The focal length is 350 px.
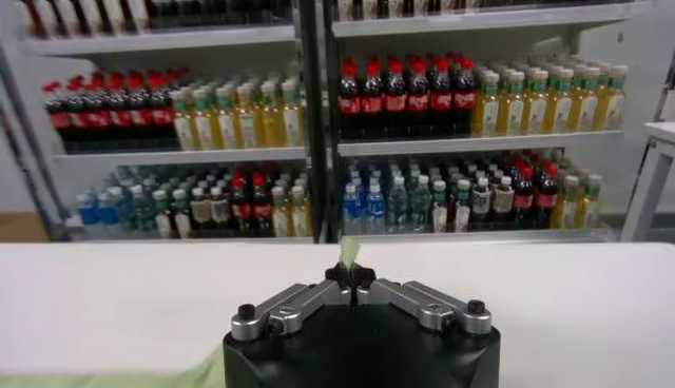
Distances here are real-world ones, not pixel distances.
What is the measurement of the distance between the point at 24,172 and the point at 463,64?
1.445 m

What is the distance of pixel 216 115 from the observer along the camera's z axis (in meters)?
1.132

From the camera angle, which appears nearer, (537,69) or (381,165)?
(537,69)

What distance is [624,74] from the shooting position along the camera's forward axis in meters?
1.002

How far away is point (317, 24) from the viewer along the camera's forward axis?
3.021ft

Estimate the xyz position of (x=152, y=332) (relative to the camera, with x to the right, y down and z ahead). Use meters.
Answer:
(-0.177, 0.128, 0.321)

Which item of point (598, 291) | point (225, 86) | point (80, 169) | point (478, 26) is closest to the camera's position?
point (598, 291)

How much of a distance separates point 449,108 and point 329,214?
0.515m

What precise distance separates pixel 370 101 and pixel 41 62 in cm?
115.1

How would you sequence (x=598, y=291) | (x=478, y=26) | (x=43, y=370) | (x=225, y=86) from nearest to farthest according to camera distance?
(x=43, y=370)
(x=598, y=291)
(x=478, y=26)
(x=225, y=86)

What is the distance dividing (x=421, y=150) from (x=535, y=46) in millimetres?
665

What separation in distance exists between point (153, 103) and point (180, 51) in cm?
32.0

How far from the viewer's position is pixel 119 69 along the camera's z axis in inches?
53.66

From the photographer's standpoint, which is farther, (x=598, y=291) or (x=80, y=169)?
(x=80, y=169)

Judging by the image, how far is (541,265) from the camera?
0.382m

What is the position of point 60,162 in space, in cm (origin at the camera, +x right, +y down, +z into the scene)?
(-96.2, -11.2, 117.3)

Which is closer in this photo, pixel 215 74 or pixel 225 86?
pixel 225 86

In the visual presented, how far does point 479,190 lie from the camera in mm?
1149

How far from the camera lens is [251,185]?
1242 millimetres

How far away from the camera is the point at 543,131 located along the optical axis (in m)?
1.089

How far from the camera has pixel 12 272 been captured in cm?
41.9

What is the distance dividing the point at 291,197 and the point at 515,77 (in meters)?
0.815

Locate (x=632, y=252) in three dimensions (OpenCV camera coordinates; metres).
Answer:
(0.336, 0.066, 0.395)
